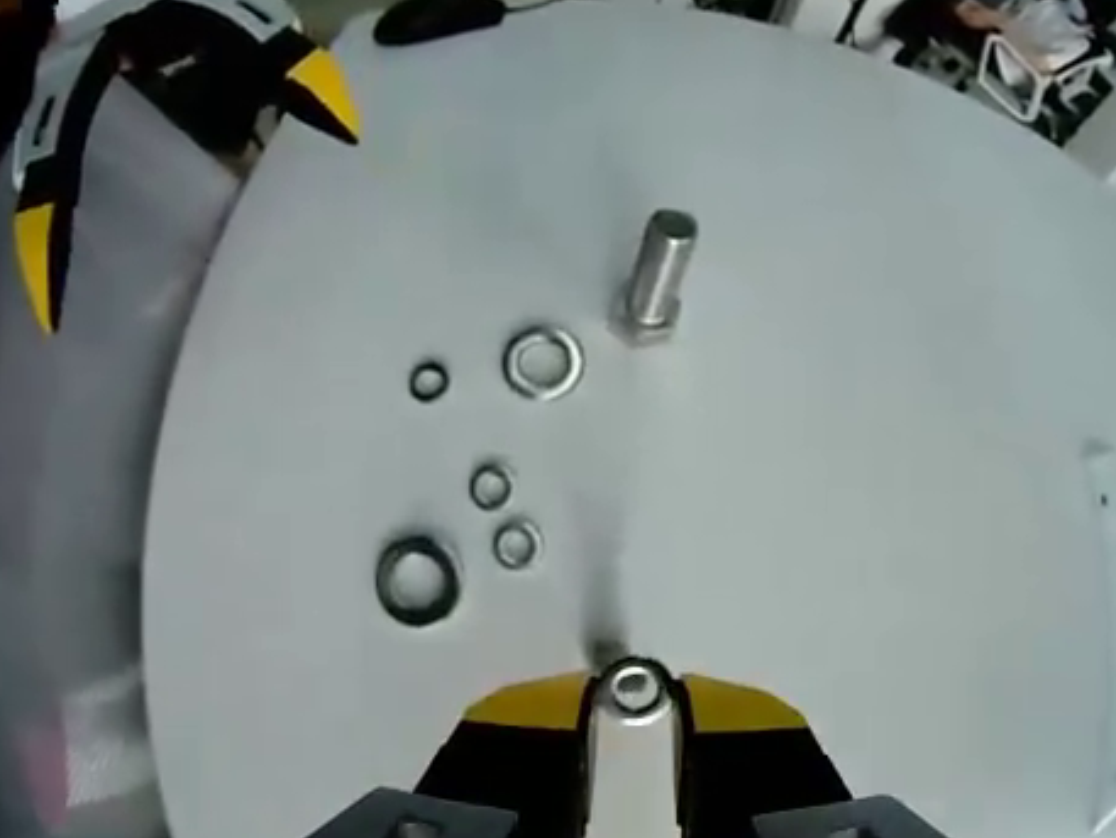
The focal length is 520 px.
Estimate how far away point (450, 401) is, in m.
0.212
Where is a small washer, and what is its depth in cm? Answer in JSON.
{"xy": [536, 338], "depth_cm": 22.3}
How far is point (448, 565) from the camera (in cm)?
18.9
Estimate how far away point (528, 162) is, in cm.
26.0
